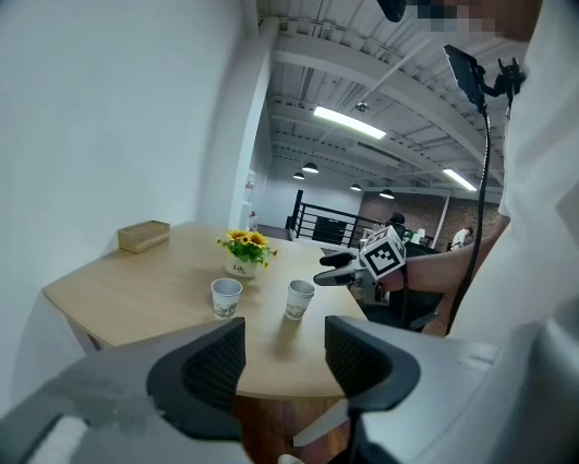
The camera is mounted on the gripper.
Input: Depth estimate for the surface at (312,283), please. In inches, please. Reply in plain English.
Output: The distance from the camera to the surface at (312,283) is 26.2 inches.
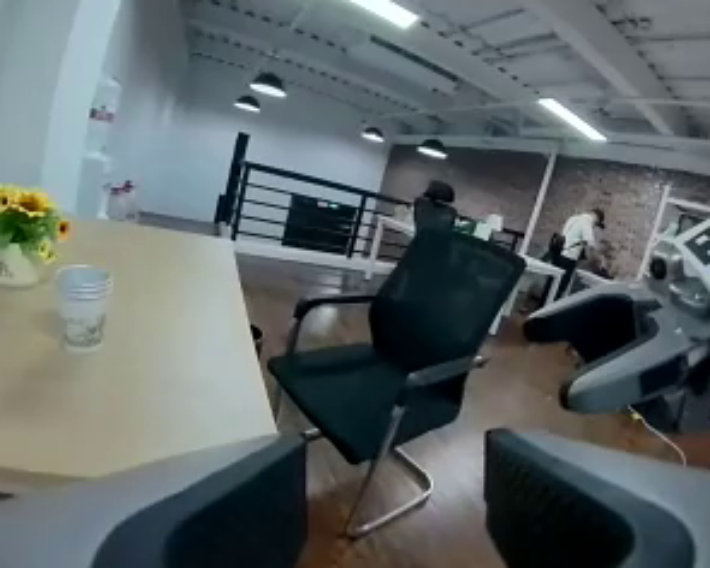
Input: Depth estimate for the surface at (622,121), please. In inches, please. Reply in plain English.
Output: The distance from the camera to the surface at (622,121) is 143.2 inches.
